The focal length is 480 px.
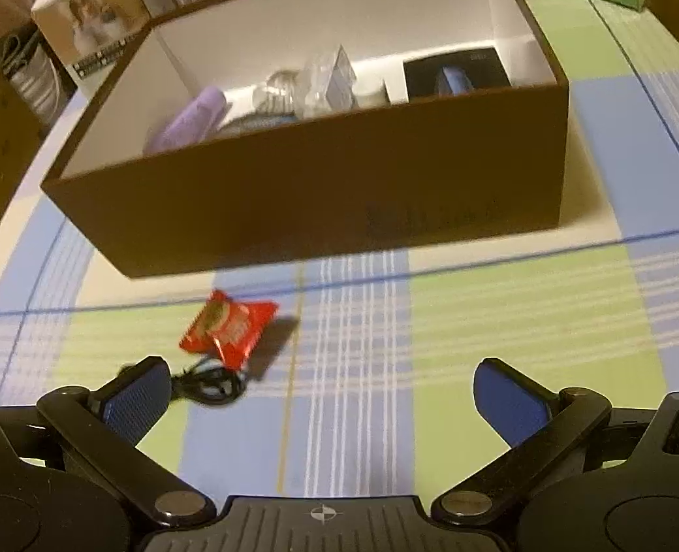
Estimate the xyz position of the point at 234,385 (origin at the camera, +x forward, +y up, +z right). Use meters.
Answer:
(0.303, -0.070, -0.067)

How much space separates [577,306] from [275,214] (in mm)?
198

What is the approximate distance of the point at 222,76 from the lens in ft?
1.607

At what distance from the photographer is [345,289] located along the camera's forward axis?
1.082ft

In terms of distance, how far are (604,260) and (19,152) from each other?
142.6 centimetres

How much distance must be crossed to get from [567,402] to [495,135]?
184 millimetres

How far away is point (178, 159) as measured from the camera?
26.9 centimetres

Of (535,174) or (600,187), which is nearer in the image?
(535,174)

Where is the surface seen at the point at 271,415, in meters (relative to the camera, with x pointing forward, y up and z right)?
(0.291, -0.087, -0.041)

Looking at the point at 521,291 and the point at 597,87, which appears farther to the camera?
the point at 597,87

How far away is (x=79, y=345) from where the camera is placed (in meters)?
0.368

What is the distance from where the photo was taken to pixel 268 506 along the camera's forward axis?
5.9 cm

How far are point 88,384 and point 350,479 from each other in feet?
0.730

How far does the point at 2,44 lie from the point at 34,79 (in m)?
0.199

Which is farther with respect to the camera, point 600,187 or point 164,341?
point 164,341

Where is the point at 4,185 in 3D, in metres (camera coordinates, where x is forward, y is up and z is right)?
(1.066, 0.230, -0.893)

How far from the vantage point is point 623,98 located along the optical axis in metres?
0.346

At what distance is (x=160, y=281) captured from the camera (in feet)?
1.249

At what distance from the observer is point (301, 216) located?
0.308 m

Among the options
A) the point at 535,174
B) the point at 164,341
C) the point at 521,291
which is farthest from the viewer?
the point at 164,341

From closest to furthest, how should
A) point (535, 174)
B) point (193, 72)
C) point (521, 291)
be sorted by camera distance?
point (535, 174), point (521, 291), point (193, 72)

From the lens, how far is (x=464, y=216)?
299mm

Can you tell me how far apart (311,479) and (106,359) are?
0.197m
